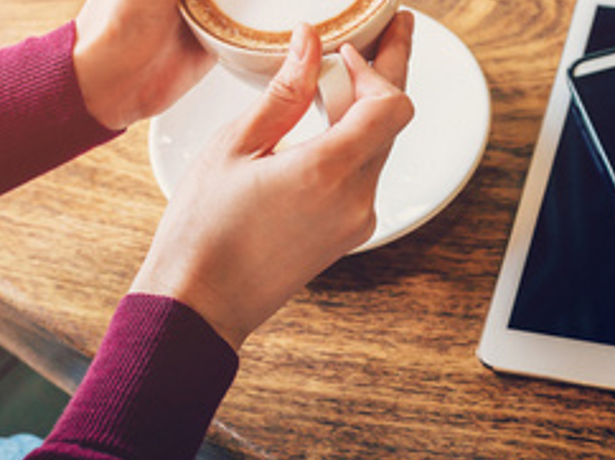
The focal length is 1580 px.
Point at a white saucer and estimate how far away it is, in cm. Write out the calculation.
Pixel: (412, 153)
Edge pixels: (151, 135), (486, 128)
Span in the image = sqrt((486 - 151)^2 + (135 - 128)^2) = 335 px
True span ≈ 15.4 cm
Distance = focal length * true span / span in the image = 1580 * 15.4 / 335 = 72.6 cm
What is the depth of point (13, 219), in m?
0.73
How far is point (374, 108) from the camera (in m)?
0.64
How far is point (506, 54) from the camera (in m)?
0.75
